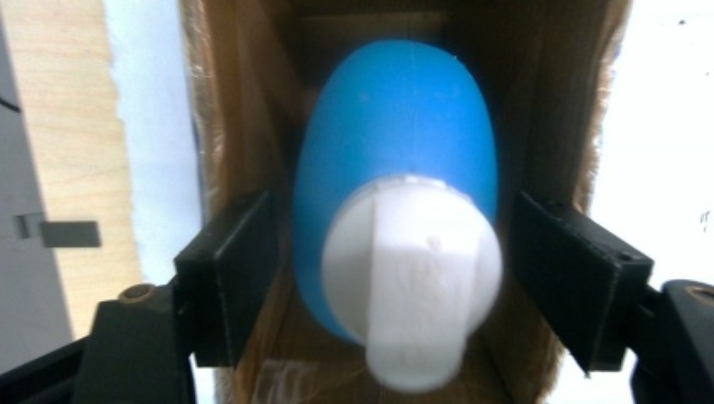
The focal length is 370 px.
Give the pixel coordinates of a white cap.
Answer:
(411, 270)

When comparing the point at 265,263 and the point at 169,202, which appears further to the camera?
the point at 169,202

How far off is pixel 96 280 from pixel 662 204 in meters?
0.439

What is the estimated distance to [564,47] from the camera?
0.100 m

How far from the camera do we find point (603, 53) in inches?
3.37

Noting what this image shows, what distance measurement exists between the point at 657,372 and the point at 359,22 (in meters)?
0.224

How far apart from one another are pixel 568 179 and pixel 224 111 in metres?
0.086

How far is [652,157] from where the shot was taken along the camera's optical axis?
253 millimetres

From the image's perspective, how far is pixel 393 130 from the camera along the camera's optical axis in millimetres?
86

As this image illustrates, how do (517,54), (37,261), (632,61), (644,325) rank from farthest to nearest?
(37,261) → (632,61) → (517,54) → (644,325)

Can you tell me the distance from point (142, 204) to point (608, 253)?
0.948 feet

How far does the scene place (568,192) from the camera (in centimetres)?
8.2

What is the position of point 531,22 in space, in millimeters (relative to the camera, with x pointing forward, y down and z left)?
(122, -60, -59)

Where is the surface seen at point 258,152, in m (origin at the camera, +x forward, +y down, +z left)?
(0.116, -0.016, 0.031)

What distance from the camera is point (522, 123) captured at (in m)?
0.125

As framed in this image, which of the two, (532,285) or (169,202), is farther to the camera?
(169,202)

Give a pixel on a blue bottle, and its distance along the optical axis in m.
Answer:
[396, 127], 0.087 m

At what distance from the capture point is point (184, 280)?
0.067 meters

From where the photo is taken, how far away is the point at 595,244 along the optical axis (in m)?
0.069
